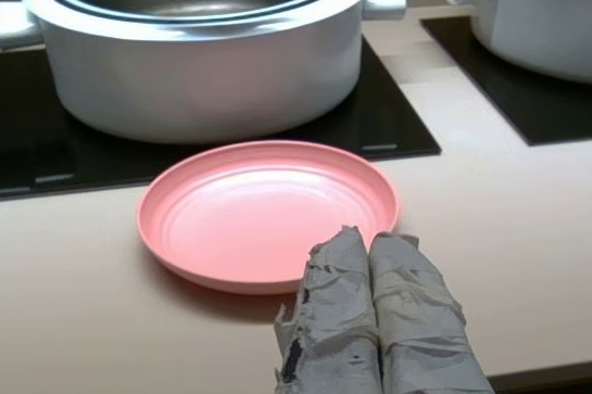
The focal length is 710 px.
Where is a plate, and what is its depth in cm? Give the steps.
Location: (264, 211)
Edge pixels: (136, 217), (399, 217)
Span in pixels = 399 - 136 = 263 px
True span ≈ 19.4 cm
Depth = focal length · true span / span in pixels = 710 · 19.4 / 263 = 52.4 cm
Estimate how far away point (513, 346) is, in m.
0.447
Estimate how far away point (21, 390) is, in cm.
42.9
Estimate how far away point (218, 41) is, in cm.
56.6
